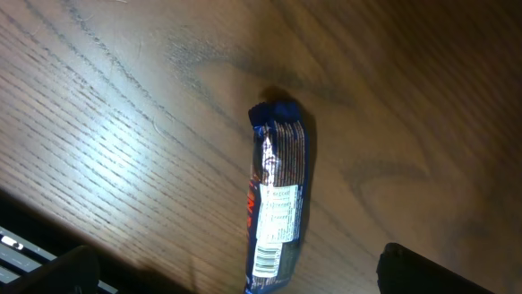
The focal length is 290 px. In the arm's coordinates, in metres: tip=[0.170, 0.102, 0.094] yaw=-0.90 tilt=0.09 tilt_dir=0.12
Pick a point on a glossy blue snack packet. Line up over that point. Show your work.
Glossy blue snack packet: pixel (278, 171)
Spot straight below the gripper: (229, 155)
Offset right in the image ≈ 0.029 m
Offset up in the image ≈ -0.001 m
Image right, in the arm's axes = (cos(yaw), sin(yaw)) = (cos(-0.90), sin(-0.90)) = (0.622, -0.783)
Image up, in the arm's axes = (-sin(yaw), cos(yaw)) = (0.783, 0.622)
Move = offset right × image right + offset up × image up = 0.029 × (0.622, -0.783) + (-0.001) × (0.783, 0.622) = (0.017, -0.023) m
Target = tip + move = (0.170, 0.102) + (0.017, -0.023) = (0.187, 0.079) m
Length of the move = √(0.017² + (-0.023)²) = 0.029 m
Already lined up (within 0.02 m)? 0.029 ≥ 0.02, so no
